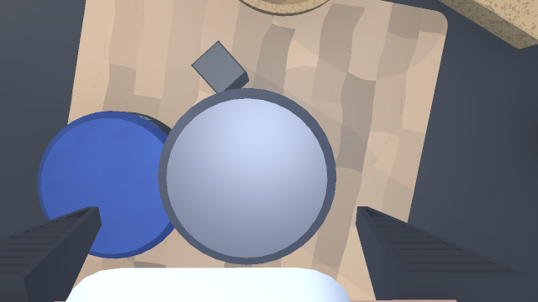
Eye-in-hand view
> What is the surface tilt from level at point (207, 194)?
0°
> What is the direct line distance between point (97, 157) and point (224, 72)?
3 inches
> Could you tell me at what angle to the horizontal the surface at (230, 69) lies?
0°
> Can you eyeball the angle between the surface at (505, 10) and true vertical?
90°
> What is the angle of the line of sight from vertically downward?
4°
